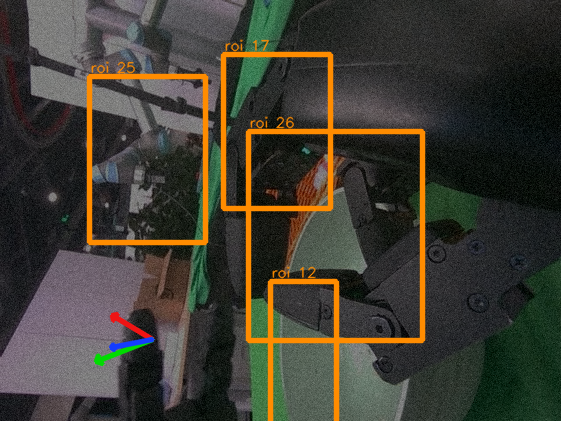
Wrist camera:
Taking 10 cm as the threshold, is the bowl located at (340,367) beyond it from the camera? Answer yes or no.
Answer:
Yes
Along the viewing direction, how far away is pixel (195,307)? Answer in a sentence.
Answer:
Its depth is about 133 cm.
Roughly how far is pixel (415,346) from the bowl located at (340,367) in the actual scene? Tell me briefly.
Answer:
About 22 cm apart.
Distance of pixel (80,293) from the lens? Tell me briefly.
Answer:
Roughly 237 cm from the viewpoint.
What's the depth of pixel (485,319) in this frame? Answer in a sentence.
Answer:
Pixel (485,319) sits about 8 cm away.
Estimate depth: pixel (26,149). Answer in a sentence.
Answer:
It's about 384 cm away.
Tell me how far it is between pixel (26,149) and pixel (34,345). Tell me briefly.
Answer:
Roughly 269 cm.
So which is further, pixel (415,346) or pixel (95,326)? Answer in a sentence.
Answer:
That would be pixel (95,326).
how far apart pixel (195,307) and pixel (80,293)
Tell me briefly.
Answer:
~150 cm
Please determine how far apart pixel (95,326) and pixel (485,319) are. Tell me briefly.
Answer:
262 cm or so.
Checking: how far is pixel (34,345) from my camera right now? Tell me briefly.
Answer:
Estimated at 208 cm.
